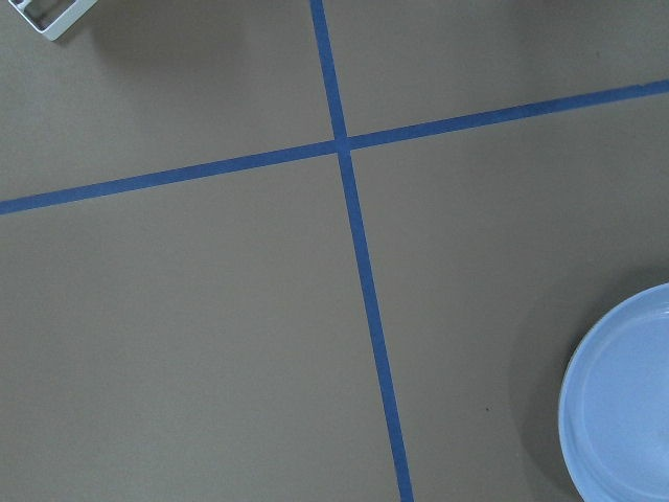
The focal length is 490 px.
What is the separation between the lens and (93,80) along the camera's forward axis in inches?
14.57

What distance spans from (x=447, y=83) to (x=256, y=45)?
0.148 m

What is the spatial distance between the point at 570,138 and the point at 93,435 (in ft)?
1.405

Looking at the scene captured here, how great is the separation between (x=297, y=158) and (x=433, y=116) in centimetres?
10.8

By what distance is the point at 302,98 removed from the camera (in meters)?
0.369

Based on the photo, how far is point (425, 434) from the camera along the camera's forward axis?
0.371 metres

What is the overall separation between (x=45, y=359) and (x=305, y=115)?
0.273m

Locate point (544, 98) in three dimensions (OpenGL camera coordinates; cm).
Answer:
(15.8, 11.7, -36.8)

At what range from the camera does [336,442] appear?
0.371 m

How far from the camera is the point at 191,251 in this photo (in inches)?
14.59

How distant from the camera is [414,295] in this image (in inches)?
14.56

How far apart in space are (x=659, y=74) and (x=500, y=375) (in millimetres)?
259

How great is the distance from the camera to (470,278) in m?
0.369

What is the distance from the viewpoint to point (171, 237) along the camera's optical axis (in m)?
0.371

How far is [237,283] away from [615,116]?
0.313 meters

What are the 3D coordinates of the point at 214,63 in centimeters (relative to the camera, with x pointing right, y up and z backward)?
(-9.1, 14.5, -36.9)

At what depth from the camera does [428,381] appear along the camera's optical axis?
0.370 meters

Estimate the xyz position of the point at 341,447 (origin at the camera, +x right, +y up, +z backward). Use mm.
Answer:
(5, -147, -371)
